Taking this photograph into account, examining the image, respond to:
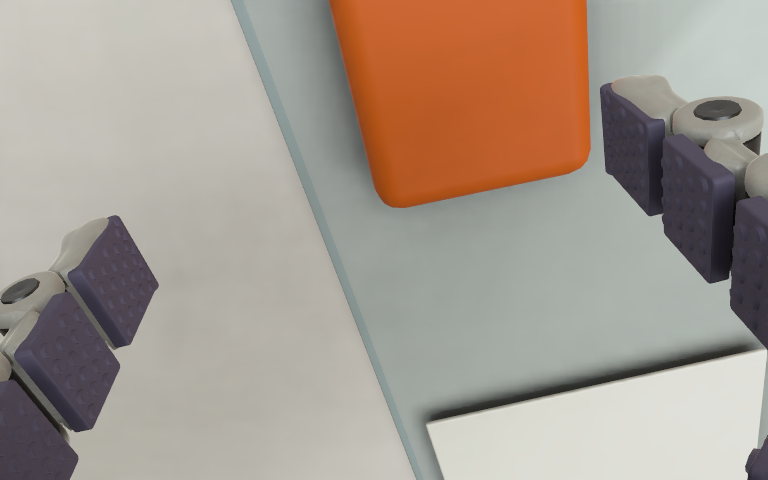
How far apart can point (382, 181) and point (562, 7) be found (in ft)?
0.297

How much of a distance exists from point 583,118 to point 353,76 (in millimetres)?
89

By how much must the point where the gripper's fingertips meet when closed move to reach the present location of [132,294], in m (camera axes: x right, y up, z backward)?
(-0.054, -0.025, 0.004)

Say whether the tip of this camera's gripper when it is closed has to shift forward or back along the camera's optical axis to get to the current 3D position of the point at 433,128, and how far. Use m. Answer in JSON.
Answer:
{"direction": "forward", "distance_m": 0.083}

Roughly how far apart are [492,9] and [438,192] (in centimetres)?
7.2

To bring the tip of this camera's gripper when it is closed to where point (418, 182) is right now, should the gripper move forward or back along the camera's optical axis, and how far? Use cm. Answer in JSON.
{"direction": "forward", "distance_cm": 9.5}

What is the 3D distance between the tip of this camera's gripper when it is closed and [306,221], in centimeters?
14.0

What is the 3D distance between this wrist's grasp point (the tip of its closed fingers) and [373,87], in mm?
86

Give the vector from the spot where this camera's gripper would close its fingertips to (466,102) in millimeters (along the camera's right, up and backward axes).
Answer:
(36, 39, -78)

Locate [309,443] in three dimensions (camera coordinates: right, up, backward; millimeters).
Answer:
(-44, -122, -368)

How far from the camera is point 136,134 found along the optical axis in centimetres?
25.9

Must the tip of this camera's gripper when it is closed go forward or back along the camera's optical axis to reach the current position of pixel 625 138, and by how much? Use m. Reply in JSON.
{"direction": "back", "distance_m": 0.018}

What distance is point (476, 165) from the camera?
242 millimetres

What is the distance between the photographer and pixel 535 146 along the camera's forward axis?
0.783ft

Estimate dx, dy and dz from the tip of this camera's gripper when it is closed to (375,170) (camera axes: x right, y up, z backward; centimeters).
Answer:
(0.2, 1.6, -9.6)

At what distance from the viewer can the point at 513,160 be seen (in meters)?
0.241

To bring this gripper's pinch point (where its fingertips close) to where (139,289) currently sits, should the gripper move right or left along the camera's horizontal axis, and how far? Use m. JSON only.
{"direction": "left", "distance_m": 0.054}

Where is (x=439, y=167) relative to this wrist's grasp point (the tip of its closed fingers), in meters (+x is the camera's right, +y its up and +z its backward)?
(0.027, 0.017, -0.092)

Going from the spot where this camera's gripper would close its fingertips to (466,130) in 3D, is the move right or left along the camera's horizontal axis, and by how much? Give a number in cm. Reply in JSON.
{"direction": "right", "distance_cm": 3.6}

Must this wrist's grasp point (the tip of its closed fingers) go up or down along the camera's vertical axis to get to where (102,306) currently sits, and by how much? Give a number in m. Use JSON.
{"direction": "down", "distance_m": 0.026}
